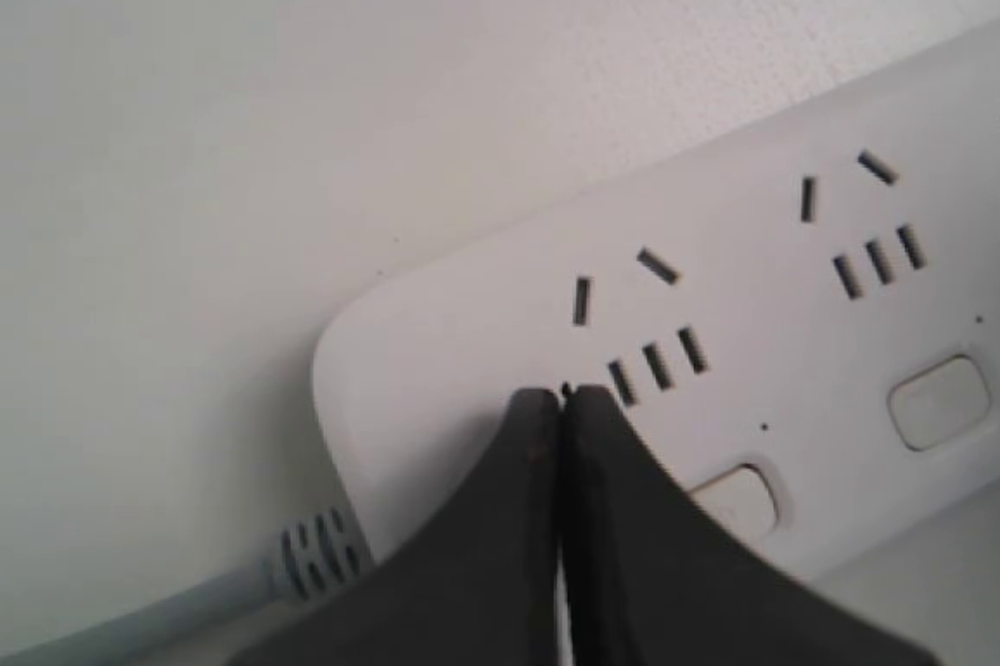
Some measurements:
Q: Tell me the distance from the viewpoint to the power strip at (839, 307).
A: 14.1cm
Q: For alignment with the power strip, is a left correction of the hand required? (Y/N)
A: N
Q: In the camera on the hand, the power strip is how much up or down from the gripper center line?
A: 1.5cm up
